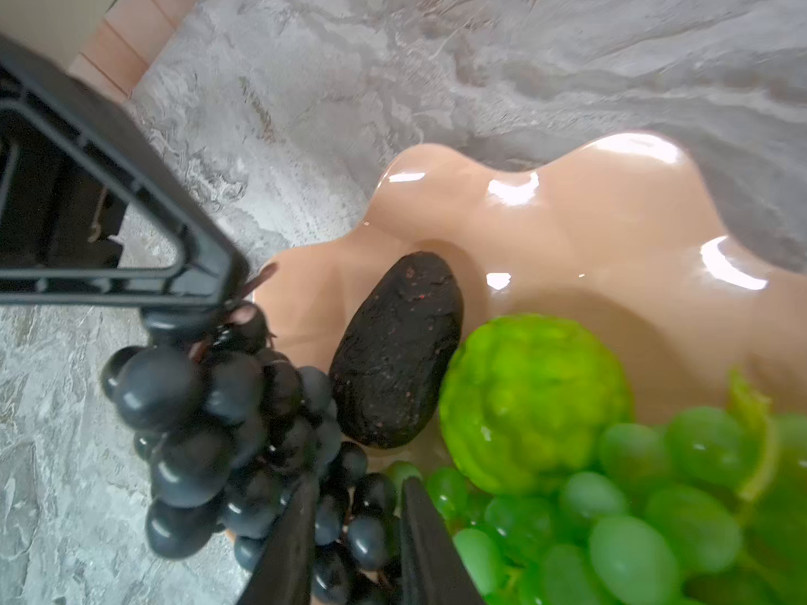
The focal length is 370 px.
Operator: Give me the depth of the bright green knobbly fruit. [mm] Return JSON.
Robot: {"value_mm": 122}
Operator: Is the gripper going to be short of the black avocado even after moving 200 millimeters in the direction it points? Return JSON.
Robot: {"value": false}
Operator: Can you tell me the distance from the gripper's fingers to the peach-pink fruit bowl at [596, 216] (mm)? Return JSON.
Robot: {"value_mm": 147}
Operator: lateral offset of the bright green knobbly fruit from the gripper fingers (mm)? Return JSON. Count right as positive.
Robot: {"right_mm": 60}
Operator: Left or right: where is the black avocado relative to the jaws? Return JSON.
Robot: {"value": "right"}
